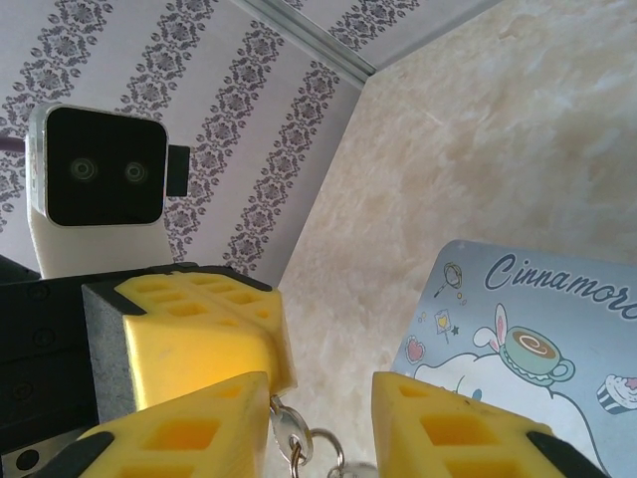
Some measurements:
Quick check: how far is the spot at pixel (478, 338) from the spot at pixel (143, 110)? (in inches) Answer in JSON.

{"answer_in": 26.0}

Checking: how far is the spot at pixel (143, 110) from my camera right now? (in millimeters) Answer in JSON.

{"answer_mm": 669}

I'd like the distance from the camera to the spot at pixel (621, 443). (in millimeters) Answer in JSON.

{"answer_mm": 145}

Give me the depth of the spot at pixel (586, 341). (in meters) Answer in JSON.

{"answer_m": 0.168}

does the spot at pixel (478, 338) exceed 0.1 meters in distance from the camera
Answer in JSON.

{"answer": true}

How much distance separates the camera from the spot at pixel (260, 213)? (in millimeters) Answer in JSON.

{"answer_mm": 767}

